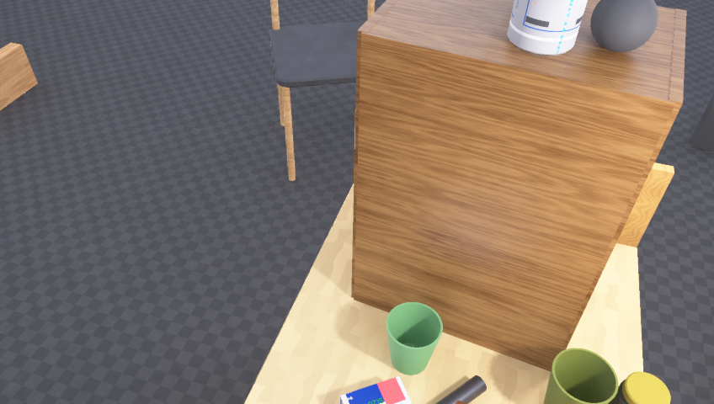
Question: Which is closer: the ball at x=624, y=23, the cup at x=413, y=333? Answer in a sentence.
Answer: Of the ball at x=624, y=23 and the cup at x=413, y=333, the shallower in depth is the ball.

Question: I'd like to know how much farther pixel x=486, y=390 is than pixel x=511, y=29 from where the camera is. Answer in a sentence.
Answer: Behind pixel x=511, y=29, at a greater camera distance, sits pixel x=486, y=390, by 22.4 cm.

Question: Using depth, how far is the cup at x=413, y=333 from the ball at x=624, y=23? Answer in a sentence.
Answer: From the cup at x=413, y=333 to the ball at x=624, y=23 it is 54.0 cm.

